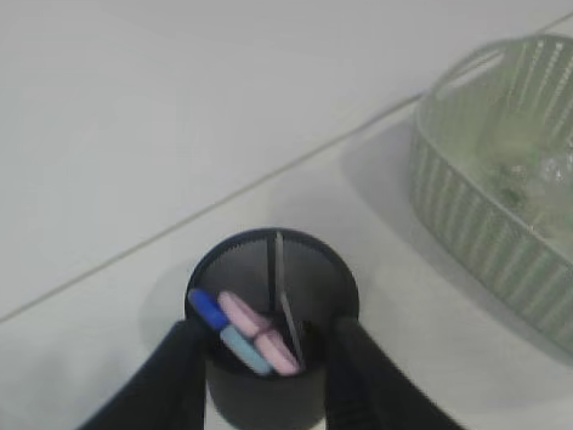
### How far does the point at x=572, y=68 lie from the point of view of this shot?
41.7 centimetres.

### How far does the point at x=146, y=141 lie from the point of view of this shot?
47.6 centimetres.

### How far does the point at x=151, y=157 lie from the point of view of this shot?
46.6 centimetres.

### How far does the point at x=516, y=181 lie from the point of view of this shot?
40.8 centimetres.

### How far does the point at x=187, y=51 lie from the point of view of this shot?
54.1 centimetres.

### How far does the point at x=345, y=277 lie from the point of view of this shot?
29.2 centimetres.

